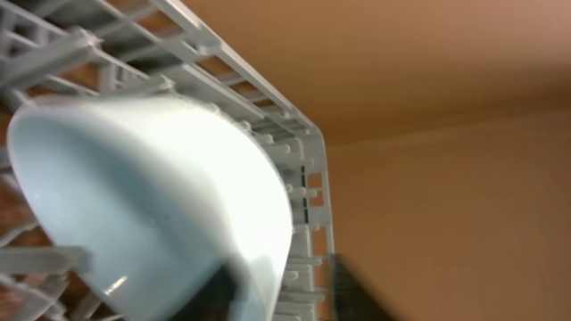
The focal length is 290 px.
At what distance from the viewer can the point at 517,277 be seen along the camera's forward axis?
50.8 cm

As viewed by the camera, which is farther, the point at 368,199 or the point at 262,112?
the point at 368,199

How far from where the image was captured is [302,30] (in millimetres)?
317

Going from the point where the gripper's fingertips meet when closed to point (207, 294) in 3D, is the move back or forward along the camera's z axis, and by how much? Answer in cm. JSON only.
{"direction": "back", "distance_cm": 3.0}

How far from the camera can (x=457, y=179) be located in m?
0.580

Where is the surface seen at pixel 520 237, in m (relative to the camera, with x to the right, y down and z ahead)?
(0.431, 0.141, 0.519)

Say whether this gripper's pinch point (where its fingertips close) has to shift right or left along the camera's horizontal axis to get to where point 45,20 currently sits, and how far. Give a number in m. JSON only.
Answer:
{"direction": "left", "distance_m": 0.159}

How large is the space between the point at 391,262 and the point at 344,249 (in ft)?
0.317

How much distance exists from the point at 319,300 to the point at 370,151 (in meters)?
0.337

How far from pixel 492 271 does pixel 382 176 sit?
26.0 centimetres

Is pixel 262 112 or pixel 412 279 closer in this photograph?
pixel 262 112

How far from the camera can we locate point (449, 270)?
0.549 meters

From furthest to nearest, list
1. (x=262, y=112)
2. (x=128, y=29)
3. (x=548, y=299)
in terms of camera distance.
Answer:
1. (x=548, y=299)
2. (x=262, y=112)
3. (x=128, y=29)

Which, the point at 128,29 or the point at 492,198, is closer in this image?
the point at 128,29

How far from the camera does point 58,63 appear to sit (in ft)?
0.520

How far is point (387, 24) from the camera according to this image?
0.319 meters

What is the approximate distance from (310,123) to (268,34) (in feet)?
0.627

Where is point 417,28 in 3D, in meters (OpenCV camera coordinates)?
(0.154, -0.150, 0.327)

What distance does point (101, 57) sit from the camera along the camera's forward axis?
8.98 inches

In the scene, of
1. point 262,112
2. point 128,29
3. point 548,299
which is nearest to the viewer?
point 128,29

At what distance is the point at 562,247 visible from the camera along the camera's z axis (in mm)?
491

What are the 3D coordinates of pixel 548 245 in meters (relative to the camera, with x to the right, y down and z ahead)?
(0.464, 0.150, 0.501)

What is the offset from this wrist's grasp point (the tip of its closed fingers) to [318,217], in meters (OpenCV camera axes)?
(0.062, 0.065, 0.411)

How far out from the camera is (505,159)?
1.821 ft

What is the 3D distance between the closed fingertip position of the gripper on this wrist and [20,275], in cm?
16.9

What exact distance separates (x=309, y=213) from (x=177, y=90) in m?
0.311

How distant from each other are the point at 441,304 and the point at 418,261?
0.269 ft
